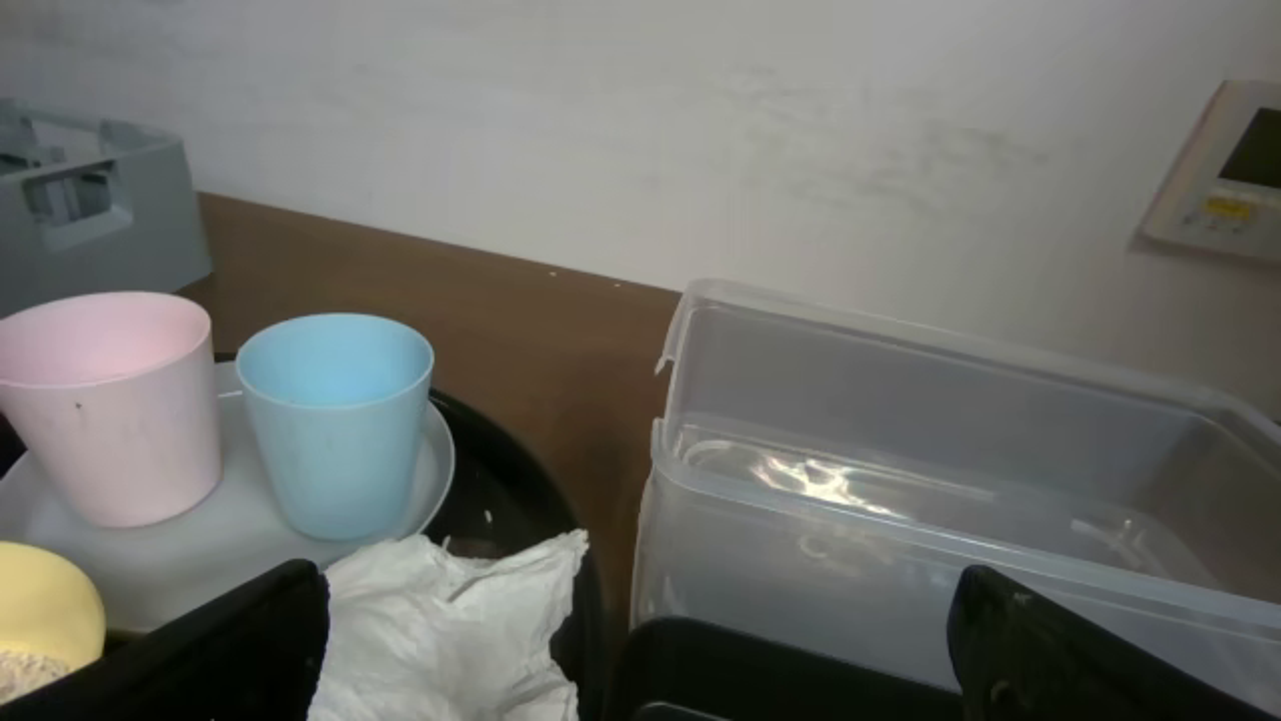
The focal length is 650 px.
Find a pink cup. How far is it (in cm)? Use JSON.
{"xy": [109, 393], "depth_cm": 23.7}
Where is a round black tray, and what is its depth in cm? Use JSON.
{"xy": [505, 511], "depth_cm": 33.6}
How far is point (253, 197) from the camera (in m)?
0.651
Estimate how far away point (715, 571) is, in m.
0.244
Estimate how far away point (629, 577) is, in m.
0.317
